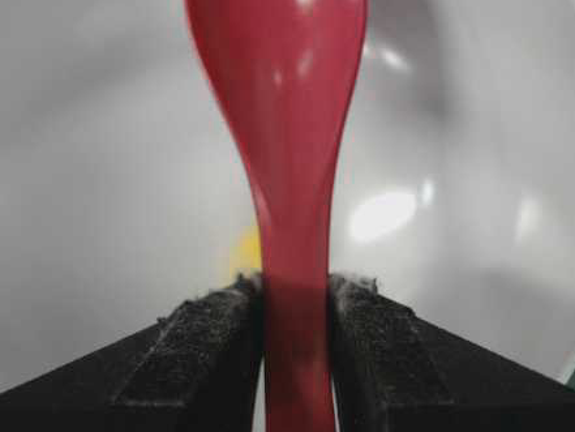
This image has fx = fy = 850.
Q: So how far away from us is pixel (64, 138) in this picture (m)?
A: 0.22 m from the camera.
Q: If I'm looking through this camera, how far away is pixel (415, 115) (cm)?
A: Estimated at 22 cm.
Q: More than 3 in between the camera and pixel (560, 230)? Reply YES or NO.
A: YES
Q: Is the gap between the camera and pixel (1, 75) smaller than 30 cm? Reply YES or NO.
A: YES
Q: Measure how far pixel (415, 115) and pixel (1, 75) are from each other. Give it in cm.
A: I get 10 cm.
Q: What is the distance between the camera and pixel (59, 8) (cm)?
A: 20 cm from the camera.
